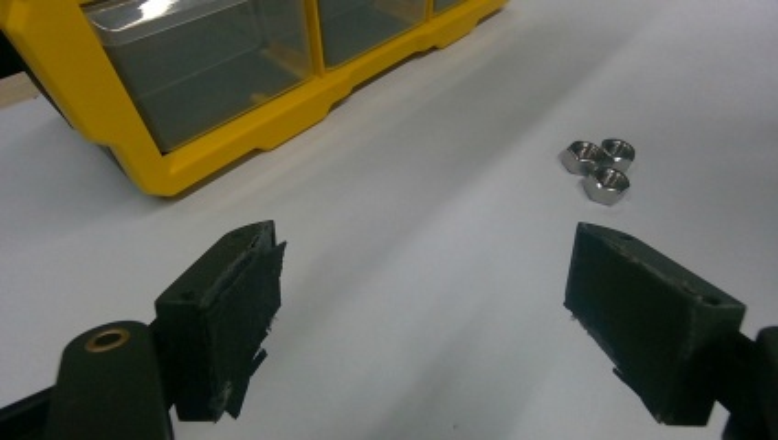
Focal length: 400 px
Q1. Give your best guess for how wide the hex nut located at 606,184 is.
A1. 0.9 inches

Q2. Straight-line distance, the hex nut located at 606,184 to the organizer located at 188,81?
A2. 9.7 inches

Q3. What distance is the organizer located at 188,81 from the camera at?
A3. 8.4 inches

